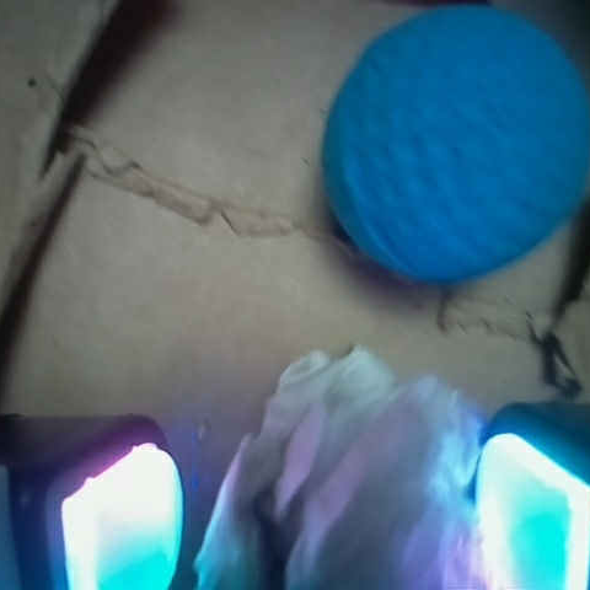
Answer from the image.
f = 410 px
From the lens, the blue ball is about 49 millimetres away.
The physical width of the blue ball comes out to 38 millimetres.
